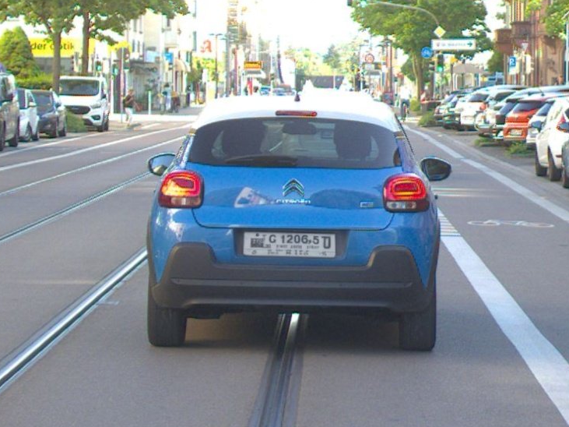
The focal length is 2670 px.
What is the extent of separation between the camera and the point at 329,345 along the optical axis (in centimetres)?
1589

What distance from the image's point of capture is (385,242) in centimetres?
1479

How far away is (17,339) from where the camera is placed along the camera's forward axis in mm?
16277

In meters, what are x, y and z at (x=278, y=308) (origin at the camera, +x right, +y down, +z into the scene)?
(-0.04, 0.52, 14.73)

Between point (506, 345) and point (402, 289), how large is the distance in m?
1.72

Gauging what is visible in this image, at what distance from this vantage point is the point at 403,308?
14.8m

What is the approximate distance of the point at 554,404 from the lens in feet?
43.6

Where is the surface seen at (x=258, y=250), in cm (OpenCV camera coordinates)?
(-14, 20, 1454)

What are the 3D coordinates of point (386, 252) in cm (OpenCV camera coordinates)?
(56, 21, 1478)

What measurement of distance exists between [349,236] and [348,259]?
127 millimetres

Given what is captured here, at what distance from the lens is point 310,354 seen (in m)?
15.8

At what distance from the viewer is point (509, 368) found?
589 inches

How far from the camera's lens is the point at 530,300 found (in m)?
20.2

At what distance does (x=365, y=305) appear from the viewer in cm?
1478
